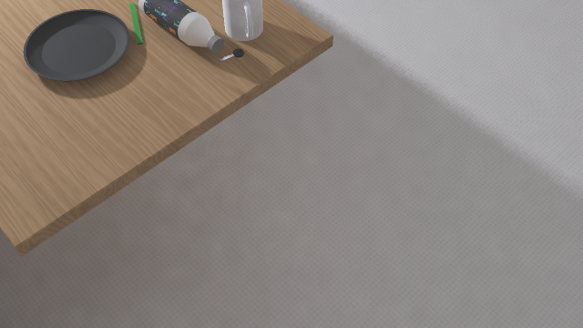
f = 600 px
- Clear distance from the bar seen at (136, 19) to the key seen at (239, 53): 15 cm
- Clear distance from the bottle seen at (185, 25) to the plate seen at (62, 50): 4 cm
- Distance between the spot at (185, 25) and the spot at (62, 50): 24 cm
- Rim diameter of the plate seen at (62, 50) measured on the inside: 18 cm
